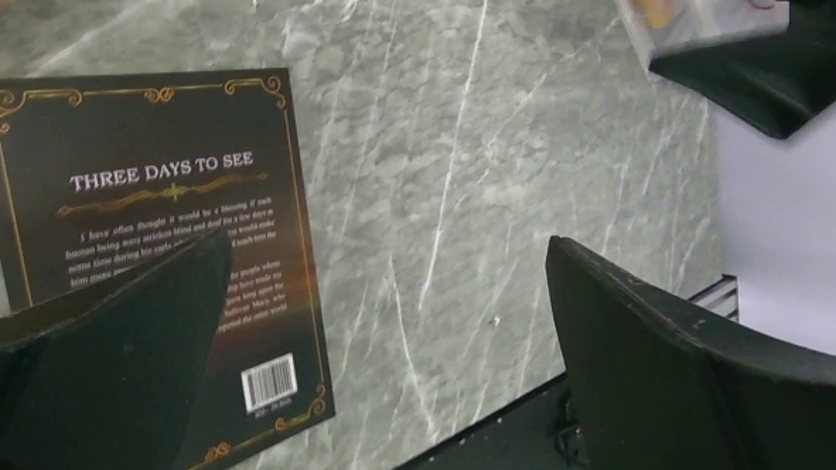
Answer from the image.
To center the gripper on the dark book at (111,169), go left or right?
Left.
